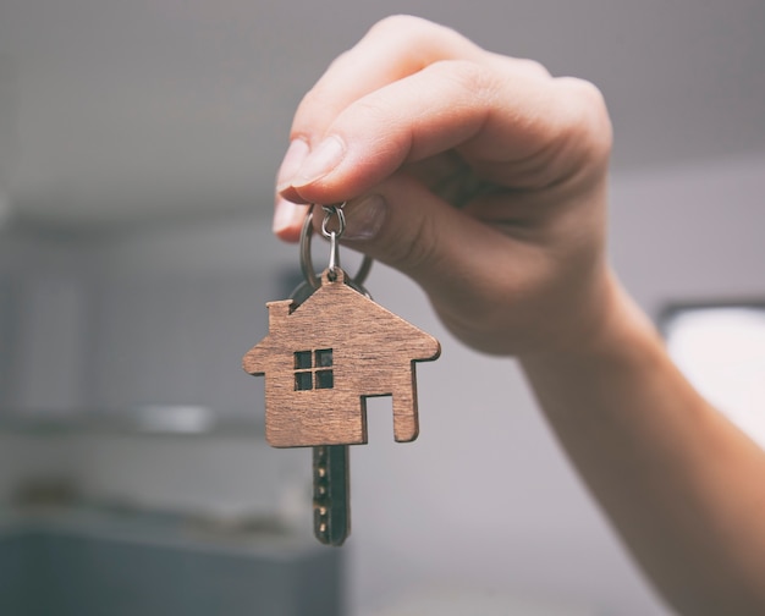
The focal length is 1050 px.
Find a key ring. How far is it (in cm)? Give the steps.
Location: (333, 248)
Opposite edges: (311, 207), (353, 286)
Apparent size = √((353 - 311)² + (286 - 207)²) = 89 px
True size ≈ 2.2 cm
Distance = focal length · true size / apparent size = 1050 · 2.2 / 89 = 26.0 cm
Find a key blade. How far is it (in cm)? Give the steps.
Location: (331, 494)
Opposite edges: (330, 445), (333, 544)
Apparent size = √((333 - 330)² + (544 - 445)²) = 99 px
True size ≈ 2.3 cm
Distance = focal length · true size / apparent size = 1050 · 2.3 / 99 = 24.4 cm
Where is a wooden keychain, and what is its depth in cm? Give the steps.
Location: (335, 373)
Opposite edges: (333, 544), (337, 207)
Apparent size = √((337 - 333)² + (544 - 207)²) = 337 px
True size ≈ 7.5 cm
Distance = focal length · true size / apparent size = 1050 · 7.5 / 337 = 23.4 cm
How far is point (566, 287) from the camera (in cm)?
33.2
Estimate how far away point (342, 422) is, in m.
0.23
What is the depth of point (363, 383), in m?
0.23
